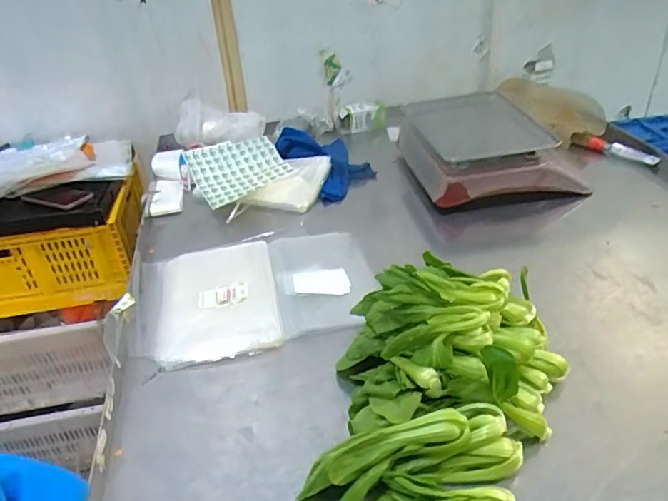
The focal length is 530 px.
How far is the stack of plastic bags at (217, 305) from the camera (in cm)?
86.5
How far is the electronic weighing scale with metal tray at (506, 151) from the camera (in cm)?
118.0
